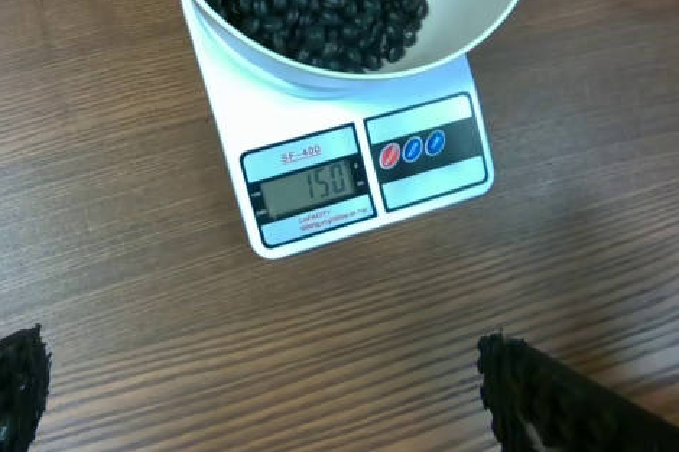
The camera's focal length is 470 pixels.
What is the true length of the grey display, not its size in pixels? Tell me briefly.
It measures roughly 51 mm.
width check, the grey display vs 8.4 mm: is it wider
Write 1 for yes and 0 for no.
1
